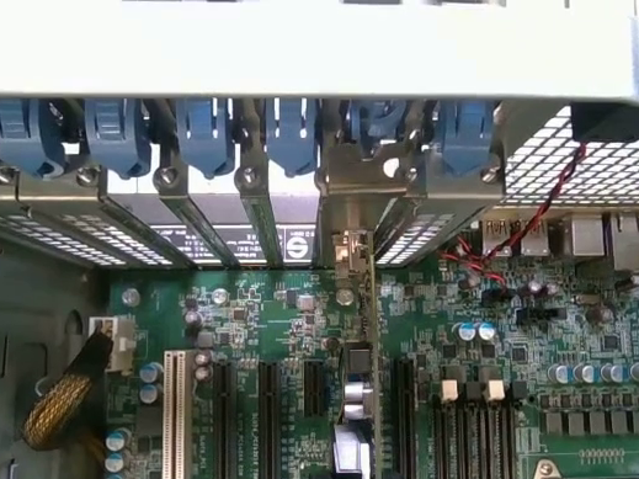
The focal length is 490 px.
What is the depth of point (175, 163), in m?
0.119
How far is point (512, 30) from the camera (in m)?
0.083
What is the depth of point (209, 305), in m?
0.229
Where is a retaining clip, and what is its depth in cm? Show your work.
Position in the image: (190, 129)
Opposite edges: (179, 140), (230, 134)
Size in pixels = √((230 - 179)² + (140 - 134)²) = 51 px
Actual size ≈ 1.2 cm
Distance from the camera = focal length · actual size / size in pixels = 490 · 1.2 / 51 = 11.5 cm
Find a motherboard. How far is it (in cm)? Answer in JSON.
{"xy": [614, 334], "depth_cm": 23.4}
